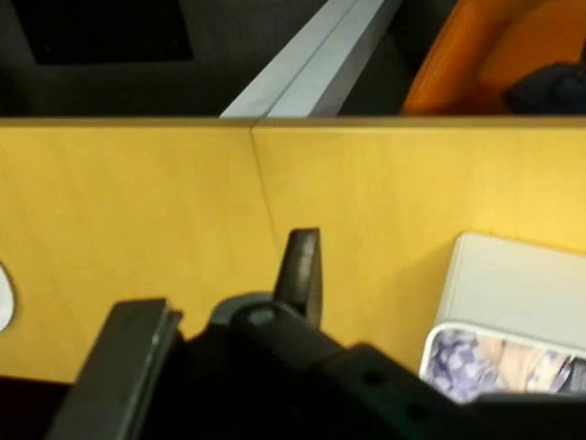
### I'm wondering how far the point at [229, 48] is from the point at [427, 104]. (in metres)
0.900

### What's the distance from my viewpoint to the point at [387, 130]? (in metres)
0.658

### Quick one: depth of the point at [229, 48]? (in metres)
1.550

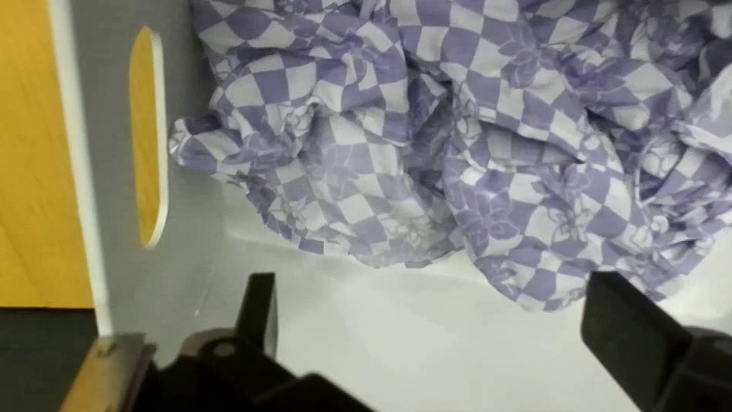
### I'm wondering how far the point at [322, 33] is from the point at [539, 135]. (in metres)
0.106

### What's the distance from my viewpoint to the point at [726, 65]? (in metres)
0.259

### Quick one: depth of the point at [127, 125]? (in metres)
0.207

